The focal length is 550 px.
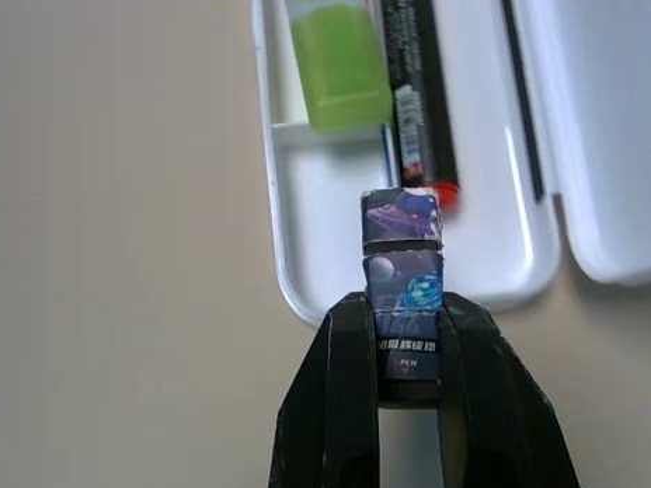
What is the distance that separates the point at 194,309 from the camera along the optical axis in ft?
0.57

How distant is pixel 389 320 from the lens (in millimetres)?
112

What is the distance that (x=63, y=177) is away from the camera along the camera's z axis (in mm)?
185

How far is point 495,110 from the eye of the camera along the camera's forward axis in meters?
0.18

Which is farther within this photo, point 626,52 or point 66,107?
point 66,107

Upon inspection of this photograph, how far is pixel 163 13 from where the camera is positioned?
0.20 meters

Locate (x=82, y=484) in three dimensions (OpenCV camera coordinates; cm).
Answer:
(-7.1, 7.1, 16.1)

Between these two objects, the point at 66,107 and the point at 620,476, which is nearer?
the point at 620,476

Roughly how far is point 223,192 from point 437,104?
0.07 metres

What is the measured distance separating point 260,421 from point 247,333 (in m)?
0.03

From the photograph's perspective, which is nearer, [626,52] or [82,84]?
[626,52]

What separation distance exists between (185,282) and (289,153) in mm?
53

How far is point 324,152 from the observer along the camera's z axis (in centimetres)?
18.3

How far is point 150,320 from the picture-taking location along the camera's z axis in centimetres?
17.3

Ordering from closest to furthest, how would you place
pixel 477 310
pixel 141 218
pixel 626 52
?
pixel 477 310
pixel 626 52
pixel 141 218

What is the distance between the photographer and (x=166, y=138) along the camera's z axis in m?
0.19

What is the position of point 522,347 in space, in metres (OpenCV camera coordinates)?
(0.061, 0.032, 0.167)

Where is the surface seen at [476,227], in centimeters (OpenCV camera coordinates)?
(4.8, -0.5, 17.3)

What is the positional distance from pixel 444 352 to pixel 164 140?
125 mm

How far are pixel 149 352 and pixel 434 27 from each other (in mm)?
137

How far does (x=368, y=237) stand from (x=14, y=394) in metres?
0.12

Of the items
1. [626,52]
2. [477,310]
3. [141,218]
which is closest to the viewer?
[477,310]

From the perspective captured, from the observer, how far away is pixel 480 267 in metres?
0.17
